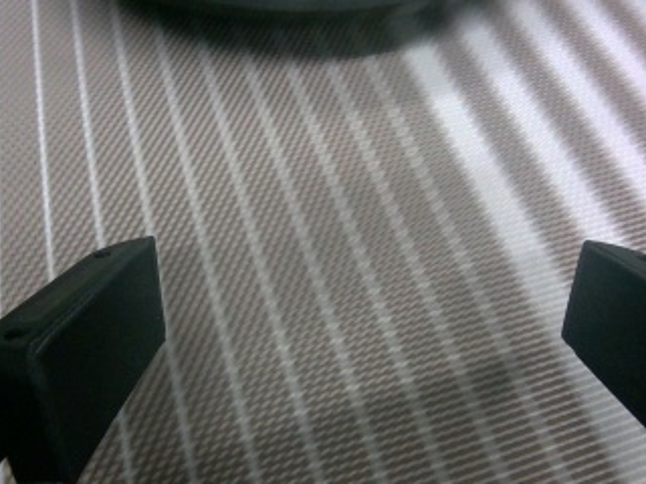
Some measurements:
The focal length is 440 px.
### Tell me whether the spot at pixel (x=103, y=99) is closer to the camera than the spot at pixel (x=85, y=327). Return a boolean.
false

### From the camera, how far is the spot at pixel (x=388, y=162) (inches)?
Measured from the camera, the spot at pixel (x=388, y=162) is 5.0in away.

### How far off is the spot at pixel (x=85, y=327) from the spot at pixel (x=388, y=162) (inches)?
In the real scene, the spot at pixel (x=388, y=162) and the spot at pixel (x=85, y=327) are separated by 3.5in, point to point.

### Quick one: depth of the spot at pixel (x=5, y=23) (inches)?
The distance between the lens and the spot at pixel (x=5, y=23) is 5.7in.

